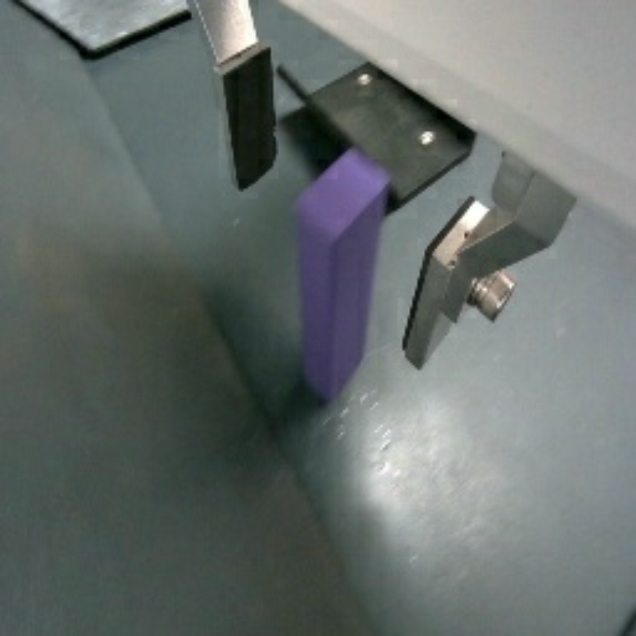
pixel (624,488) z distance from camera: 20 centimetres
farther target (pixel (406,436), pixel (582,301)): pixel (582,301)
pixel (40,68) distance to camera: 30 centimetres
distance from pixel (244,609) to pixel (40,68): 34 centimetres
